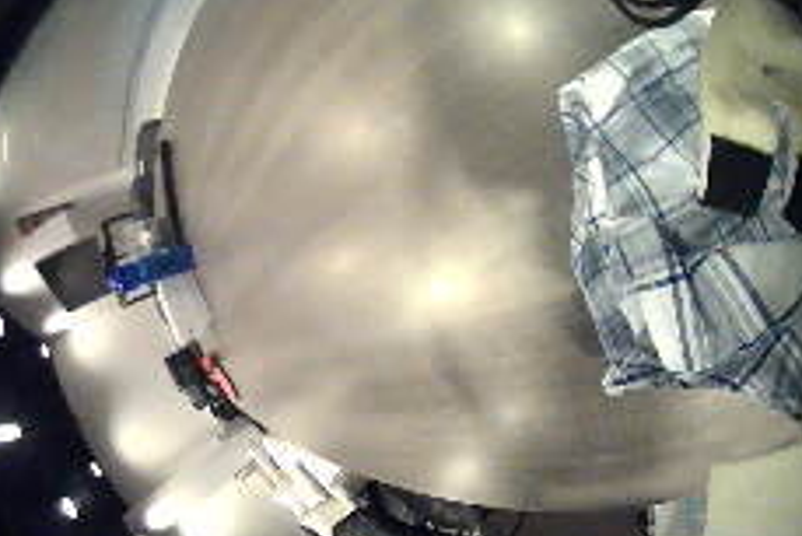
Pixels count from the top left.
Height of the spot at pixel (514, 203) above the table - 0.0 in
